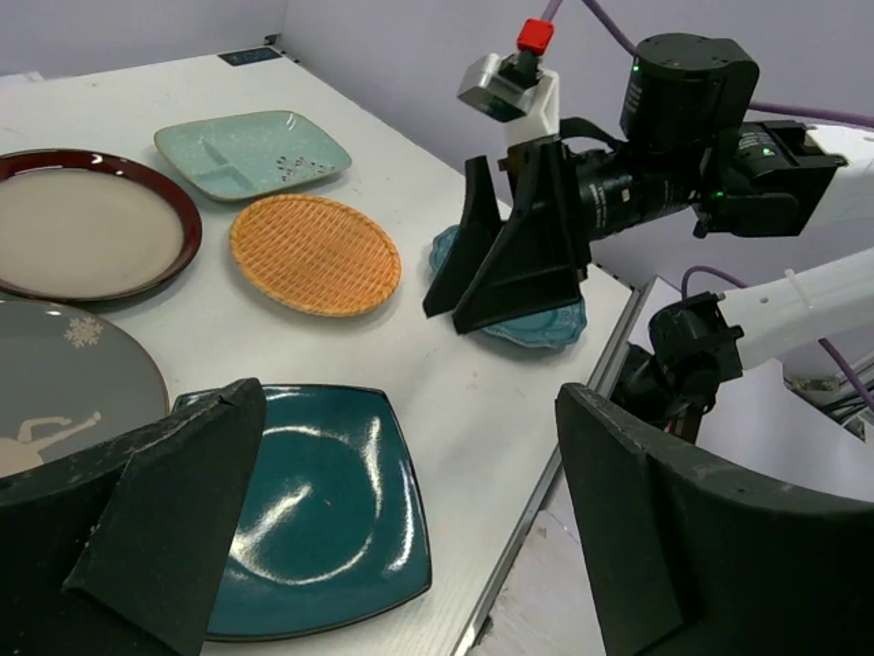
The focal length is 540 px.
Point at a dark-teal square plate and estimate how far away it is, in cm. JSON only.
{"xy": [329, 550], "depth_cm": 37.4}
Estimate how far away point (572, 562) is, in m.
0.453
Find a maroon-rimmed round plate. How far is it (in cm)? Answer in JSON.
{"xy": [99, 226], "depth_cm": 50.0}
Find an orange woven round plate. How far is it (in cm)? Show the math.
Position in the image: (310, 252)
Endpoints: (233, 227), (397, 282)
Apparent size = sqrt((397 - 233)^2 + (282 - 227)^2) = 173 px
Actual size ≈ 17.6 cm
Depth = focal length * actual size / apparent size = 540 * 17.6 / 173 = 54.9 cm
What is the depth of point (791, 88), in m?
0.613
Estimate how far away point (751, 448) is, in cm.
64.2
